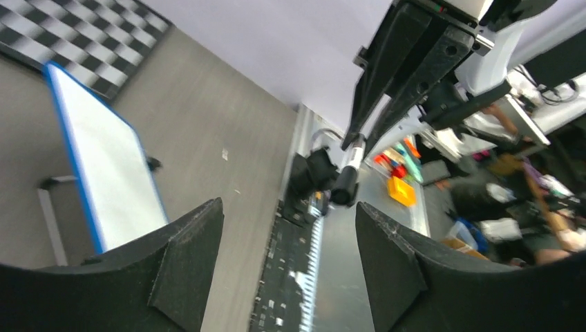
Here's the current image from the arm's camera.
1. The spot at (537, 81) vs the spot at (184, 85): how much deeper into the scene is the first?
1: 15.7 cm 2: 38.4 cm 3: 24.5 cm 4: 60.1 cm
1: 15.7 cm
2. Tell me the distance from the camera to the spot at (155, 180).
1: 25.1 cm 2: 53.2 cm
2: 53.2 cm
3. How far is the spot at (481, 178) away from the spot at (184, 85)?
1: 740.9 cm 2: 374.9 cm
2: 374.9 cm
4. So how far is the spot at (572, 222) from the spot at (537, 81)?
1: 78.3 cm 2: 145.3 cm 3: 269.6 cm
3: 269.6 cm
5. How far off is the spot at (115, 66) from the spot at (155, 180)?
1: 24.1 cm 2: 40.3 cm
1: 24.1 cm
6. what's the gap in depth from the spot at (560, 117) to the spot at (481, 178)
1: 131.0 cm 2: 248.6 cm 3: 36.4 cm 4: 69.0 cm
2: 248.6 cm
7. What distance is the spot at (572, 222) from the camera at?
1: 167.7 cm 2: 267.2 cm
2: 267.2 cm
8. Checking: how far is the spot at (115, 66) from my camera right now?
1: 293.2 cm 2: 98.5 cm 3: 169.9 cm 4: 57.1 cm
4: 57.1 cm
